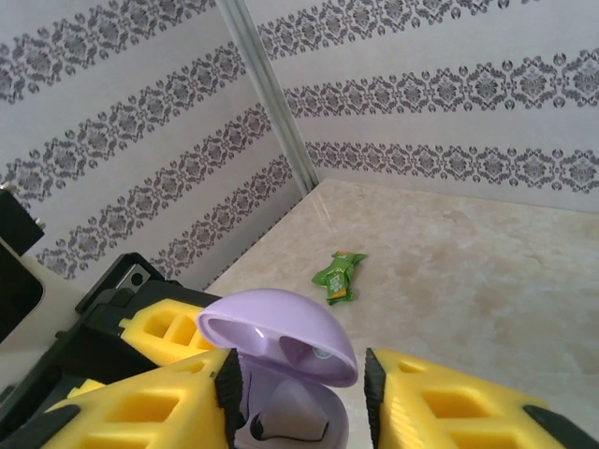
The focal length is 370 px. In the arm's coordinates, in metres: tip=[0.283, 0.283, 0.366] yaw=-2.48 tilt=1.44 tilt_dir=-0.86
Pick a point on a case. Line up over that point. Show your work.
Case: pixel (281, 417)
Spot straight below the gripper: (302, 367)
Offset right in the picture ≈ -0.014 m
Offset up in the picture ≈ 0.000 m
Picture right, in the arm's axes = (cos(yaw), sin(yaw)) = (cos(-2.48), sin(-2.48)) = (-0.789, -0.614)
Picture up, in the arm's axes = (-sin(yaw), cos(yaw)) = (0.614, -0.789)
Move = offset right × picture right + offset up × picture up = -0.014 × (-0.789, -0.614) + 0.000 × (0.614, -0.789) = (0.011, 0.009) m
Goal = tip + move = (0.283, 0.283) + (0.011, 0.009) = (0.294, 0.292) m
Length of the move = √(0.011² + 0.009²) = 0.014 m
Lined up before moving (within 0.02 m)? 0.014 < 0.02, so yes
